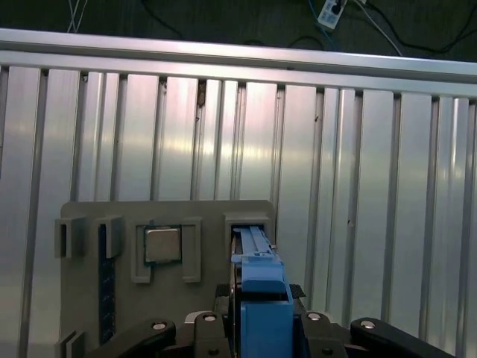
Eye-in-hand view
[INFO] the small silver chip width (real): 3.1cm
[INFO] camera depth of the small silver chip: 27.6cm
